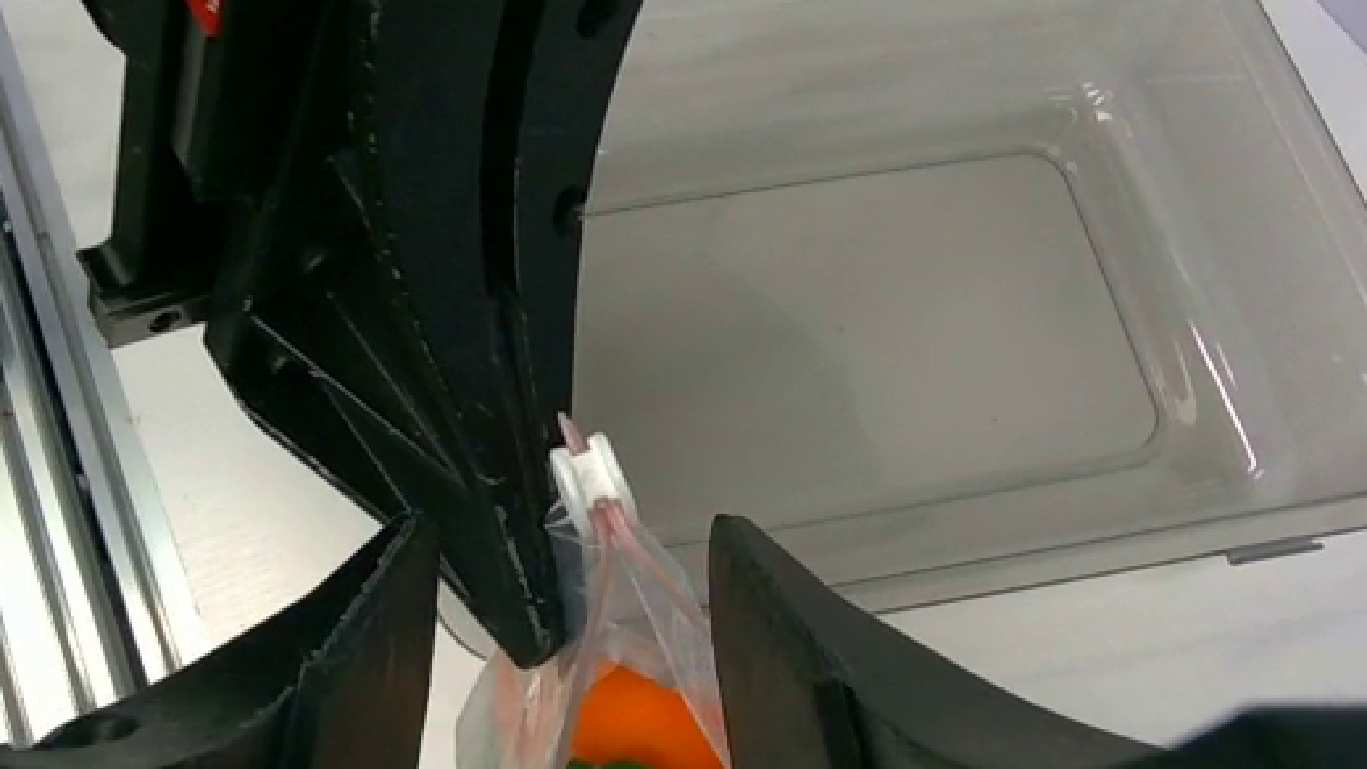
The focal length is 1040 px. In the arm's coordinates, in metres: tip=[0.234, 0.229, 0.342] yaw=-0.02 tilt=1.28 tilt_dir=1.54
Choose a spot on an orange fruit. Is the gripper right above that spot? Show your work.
Orange fruit: at (633, 720)
Going straight down, the gripper lands at: (571, 594)
Offset right in the image ≈ 0.021 m
Offset up in the image ≈ 0.001 m
Image right, in the arm's axes = (cos(yaw), sin(yaw)) = (cos(-0.02), sin(-0.02)) = (1.000, -0.020)
Image up, in the arm's axes = (-sin(yaw), cos(yaw)) = (0.020, 1.000)
Move = offset right * image right + offset up * image up = 0.021 * (1.000, -0.020) + 0.001 * (0.020, 1.000) = (0.021, 0.001) m
Goal = tip + move = (0.234, 0.229) + (0.021, 0.001) = (0.255, 0.230) m
Distance to move = sqrt(0.021^2 + 0.001^2) = 0.021 m
Lined up (within 0.02 m)? 0.021 >= 0.02, so no
